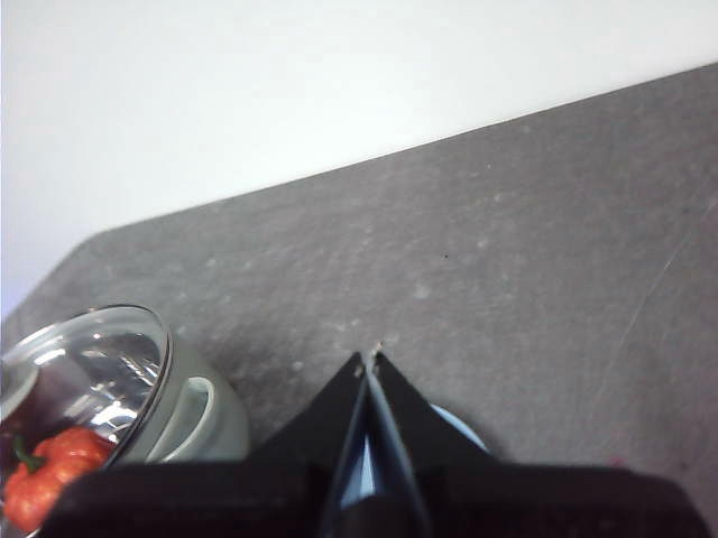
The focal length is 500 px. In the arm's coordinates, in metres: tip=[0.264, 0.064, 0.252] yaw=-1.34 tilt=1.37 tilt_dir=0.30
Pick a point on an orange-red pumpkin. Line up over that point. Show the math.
Orange-red pumpkin: at (51, 476)
Going straight down, the gripper lands: below the image
Offset right in the image ≈ -0.286 m
Offset up in the image ≈ 0.120 m
Image right, in the arm's axes = (cos(yaw), sin(yaw)) = (cos(-1.34), sin(-1.34)) = (0.229, -0.973)
Image up, in the arm's axes = (-sin(yaw), cos(yaw)) = (0.973, 0.229)
Move = offset right × image right + offset up × image up = -0.286 × (0.229, -0.973) + 0.120 × (0.973, 0.229) = (0.051, 0.306) m
Target = tip + move = (0.264, 0.064) + (0.051, 0.306) = (0.315, 0.370) m
Length of the move = √(0.051² + 0.306²) = 0.310 m
Lined up before the move (within 0.02 m)? 0.310 ≥ 0.02, so no
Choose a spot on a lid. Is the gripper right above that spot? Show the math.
Lid: at (84, 376)
Going straight down, the gripper lands: below the image
Offset right in the image ≈ -0.316 m
Offset up in the image ≈ 0.227 m
Image right, in the arm's axes = (cos(yaw), sin(yaw)) = (cos(-1.34), sin(-1.34)) = (0.229, -0.973)
Image up, in the arm's axes = (-sin(yaw), cos(yaw)) = (0.973, 0.229)
Move = offset right × image right + offset up × image up = -0.316 × (0.229, -0.973) + 0.227 × (0.973, 0.229) = (0.149, 0.359) m
Target = tip + move = (0.264, 0.064) + (0.149, 0.359) = (0.413, 0.423) m
Length of the move = √(0.149² + 0.359²) = 0.389 m
Lined up (within 0.02 m)? 0.389 ≥ 0.02, so no
